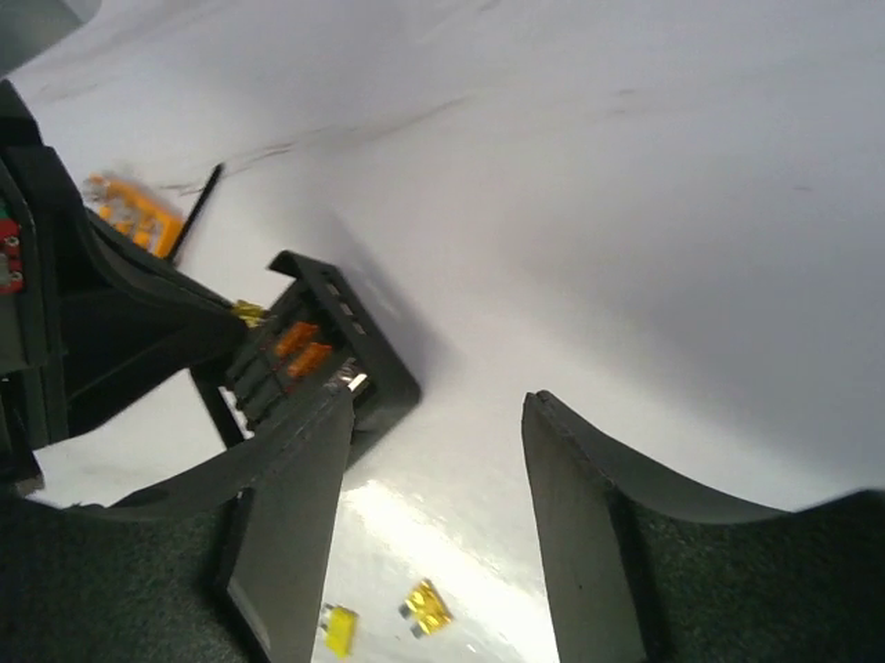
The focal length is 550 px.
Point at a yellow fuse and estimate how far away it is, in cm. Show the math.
Position in the image: (425, 604)
Endpoints: (412, 591), (436, 631)
Size in pixels = sqrt((436 - 412)^2 + (631 - 591)^2) = 47 px
Physical size ≈ 1.9 cm
Distance = focal length * physical size / size in pixels = 550 * 1.9 / 47 = 22.2 cm
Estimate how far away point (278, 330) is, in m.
0.249
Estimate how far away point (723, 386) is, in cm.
18.4
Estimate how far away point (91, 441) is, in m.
0.362
